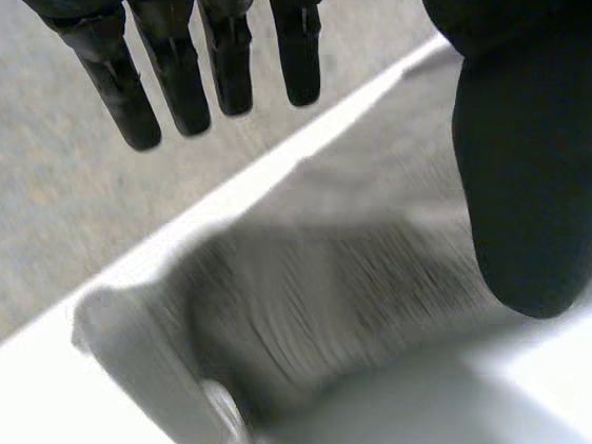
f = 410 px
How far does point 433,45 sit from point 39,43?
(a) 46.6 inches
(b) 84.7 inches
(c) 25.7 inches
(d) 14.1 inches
c
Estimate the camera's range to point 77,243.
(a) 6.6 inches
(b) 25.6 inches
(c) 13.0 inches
b
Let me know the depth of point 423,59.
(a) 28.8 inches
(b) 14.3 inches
a
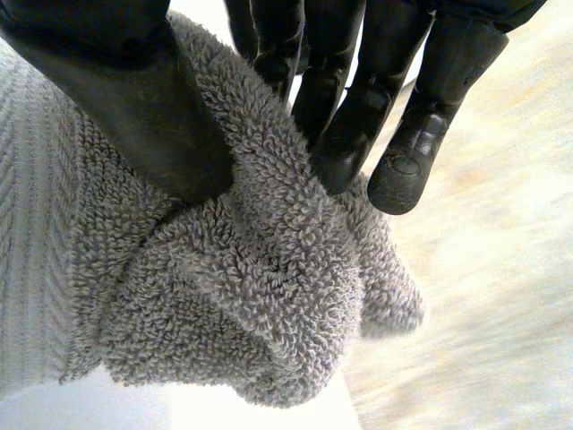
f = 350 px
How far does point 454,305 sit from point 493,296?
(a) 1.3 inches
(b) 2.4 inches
b
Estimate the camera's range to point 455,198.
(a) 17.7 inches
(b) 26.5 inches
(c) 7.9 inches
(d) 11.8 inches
b
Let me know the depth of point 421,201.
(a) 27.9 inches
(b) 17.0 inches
a
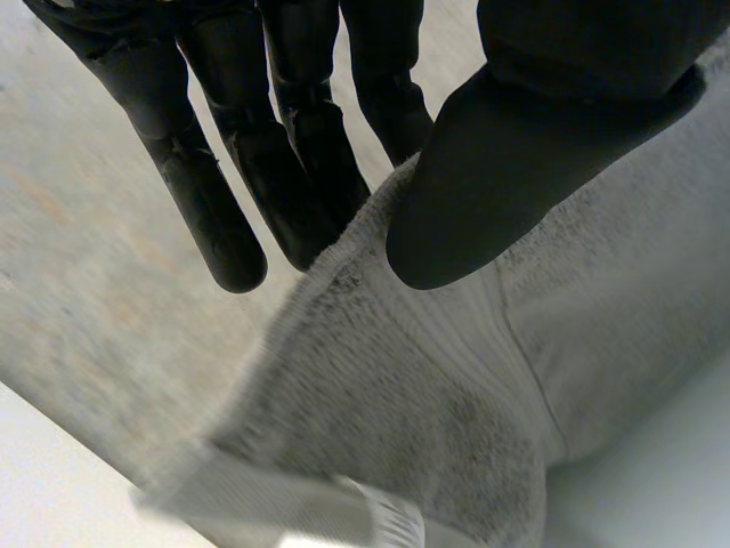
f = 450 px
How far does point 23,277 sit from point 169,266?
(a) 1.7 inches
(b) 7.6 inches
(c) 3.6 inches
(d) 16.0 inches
b
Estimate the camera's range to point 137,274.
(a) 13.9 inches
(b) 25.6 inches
b
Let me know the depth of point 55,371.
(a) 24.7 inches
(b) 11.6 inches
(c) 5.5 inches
a
